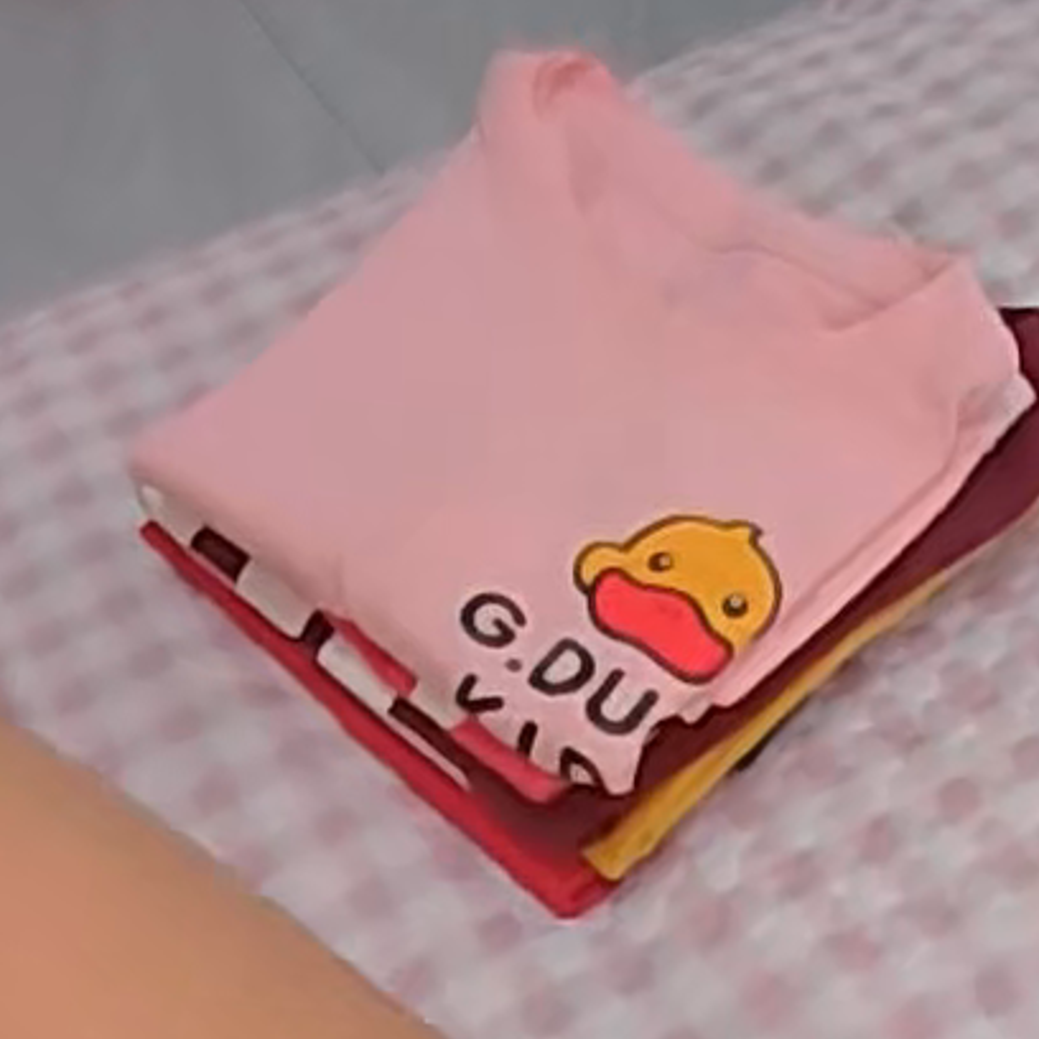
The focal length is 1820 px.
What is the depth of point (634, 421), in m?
0.528
